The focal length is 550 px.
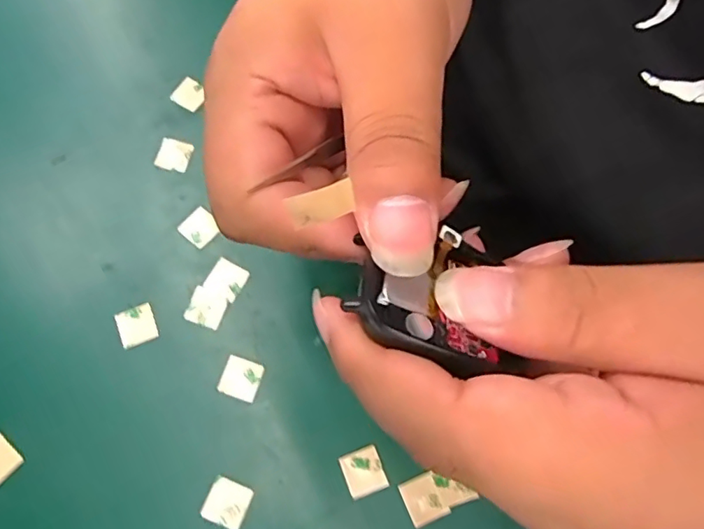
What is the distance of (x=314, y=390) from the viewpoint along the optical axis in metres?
0.23

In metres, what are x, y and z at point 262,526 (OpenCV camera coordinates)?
(-0.034, 0.100, 0.211)

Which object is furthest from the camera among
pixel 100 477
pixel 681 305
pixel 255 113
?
pixel 100 477

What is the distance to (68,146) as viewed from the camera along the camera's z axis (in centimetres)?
26.4

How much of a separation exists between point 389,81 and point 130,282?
16.0 cm

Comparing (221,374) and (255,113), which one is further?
(221,374)

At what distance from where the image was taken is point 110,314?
0.23 meters

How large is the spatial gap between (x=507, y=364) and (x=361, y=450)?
10.6 centimetres

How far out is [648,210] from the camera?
0.811 ft

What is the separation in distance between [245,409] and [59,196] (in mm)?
135

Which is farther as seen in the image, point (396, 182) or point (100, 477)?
point (100, 477)

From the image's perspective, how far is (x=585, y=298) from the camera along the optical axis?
4.88 inches

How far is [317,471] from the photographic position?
217 mm

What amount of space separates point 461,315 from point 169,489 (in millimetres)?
148

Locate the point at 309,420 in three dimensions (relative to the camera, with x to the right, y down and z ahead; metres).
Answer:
(-0.017, 0.063, 0.223)

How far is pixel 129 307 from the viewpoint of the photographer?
0.774 feet

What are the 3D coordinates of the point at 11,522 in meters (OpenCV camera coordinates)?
(-0.129, 0.097, 0.206)

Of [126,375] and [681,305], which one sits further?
[126,375]

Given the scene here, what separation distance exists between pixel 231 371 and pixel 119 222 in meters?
0.09

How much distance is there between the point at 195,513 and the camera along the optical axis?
0.21 metres

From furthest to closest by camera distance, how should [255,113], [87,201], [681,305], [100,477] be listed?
[87,201], [100,477], [255,113], [681,305]

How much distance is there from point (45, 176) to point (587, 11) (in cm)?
26.2

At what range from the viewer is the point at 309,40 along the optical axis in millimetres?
143
